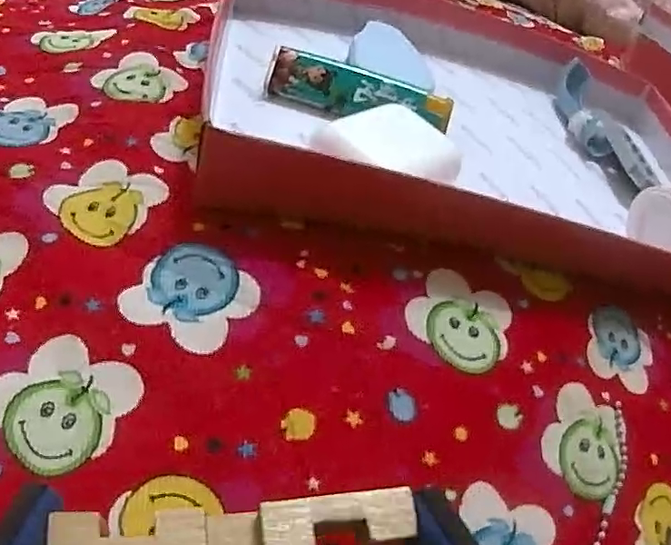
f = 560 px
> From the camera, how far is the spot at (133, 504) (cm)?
That's 11.8cm.
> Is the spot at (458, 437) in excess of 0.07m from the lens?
Yes.
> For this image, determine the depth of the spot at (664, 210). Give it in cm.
It's about 21.7cm away.
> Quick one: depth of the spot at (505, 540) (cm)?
Looks like 13.7cm.
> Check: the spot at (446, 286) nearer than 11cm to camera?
No.
